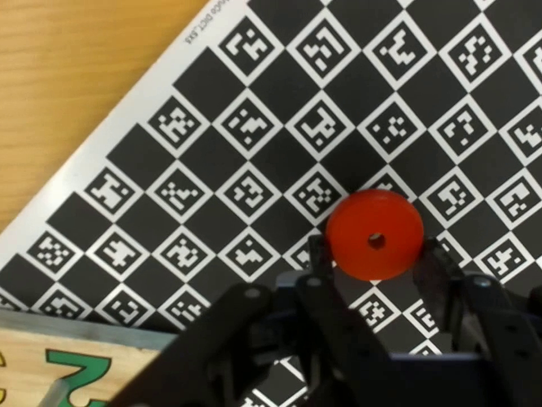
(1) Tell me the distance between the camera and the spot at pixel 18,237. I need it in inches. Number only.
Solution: 7.1
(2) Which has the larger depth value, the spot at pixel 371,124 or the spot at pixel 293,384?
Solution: spot at pixel 293,384
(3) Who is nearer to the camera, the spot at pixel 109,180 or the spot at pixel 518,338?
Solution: spot at pixel 518,338
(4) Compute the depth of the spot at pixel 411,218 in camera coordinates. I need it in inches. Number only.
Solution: 6.0
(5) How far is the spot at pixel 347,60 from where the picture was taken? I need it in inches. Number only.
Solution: 6.0
